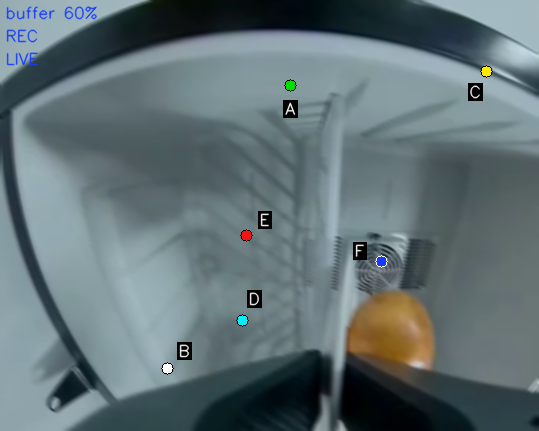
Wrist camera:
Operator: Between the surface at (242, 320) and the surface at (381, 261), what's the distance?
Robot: 243 mm
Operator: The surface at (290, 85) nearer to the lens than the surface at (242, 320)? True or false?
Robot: True
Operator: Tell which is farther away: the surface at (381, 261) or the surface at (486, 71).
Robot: The surface at (381, 261)
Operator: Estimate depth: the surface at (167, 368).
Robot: 213 mm
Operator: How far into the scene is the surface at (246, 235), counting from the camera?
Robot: 308 mm
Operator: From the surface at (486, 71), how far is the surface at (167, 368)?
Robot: 337 mm
